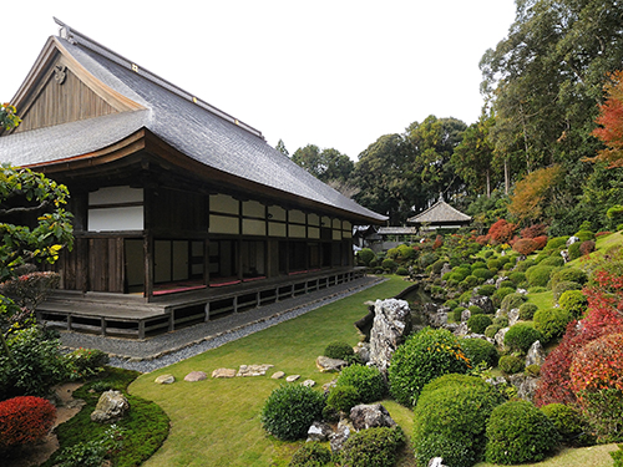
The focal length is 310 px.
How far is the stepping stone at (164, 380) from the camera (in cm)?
518.0
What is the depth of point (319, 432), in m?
3.726
